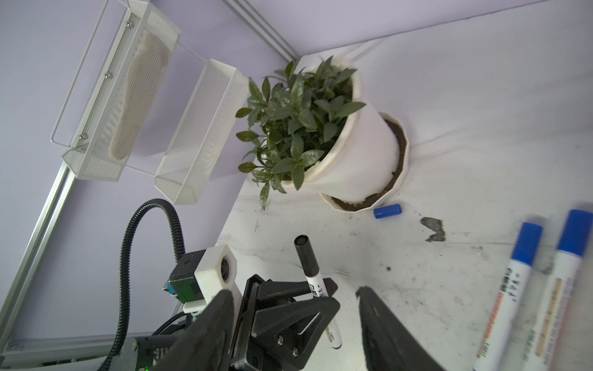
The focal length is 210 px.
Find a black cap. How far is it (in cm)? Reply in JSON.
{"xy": [305, 253], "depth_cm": 17.3}
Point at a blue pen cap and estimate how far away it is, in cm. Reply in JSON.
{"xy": [392, 210], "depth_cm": 27.9}
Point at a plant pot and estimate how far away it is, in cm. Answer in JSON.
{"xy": [353, 173], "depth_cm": 25.2}
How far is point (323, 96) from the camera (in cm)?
21.5
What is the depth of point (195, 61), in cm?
54.2
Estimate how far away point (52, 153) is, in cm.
46.1
